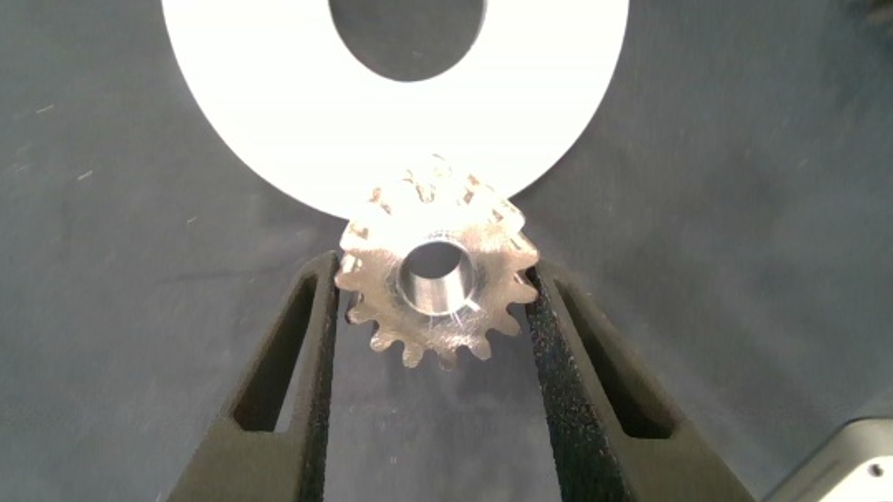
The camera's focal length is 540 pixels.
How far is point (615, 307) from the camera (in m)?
0.200
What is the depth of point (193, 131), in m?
0.167
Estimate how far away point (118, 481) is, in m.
0.190
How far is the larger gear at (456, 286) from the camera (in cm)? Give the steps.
Actual span ≈ 4.1 cm
Edges: (360, 214), (517, 332)
Span in pixels = √((517 − 360)² + (332 − 214)²) = 196 px
Distance = focal length × actual span / span in pixels = 540 × 4.1 / 196 = 11.3 cm
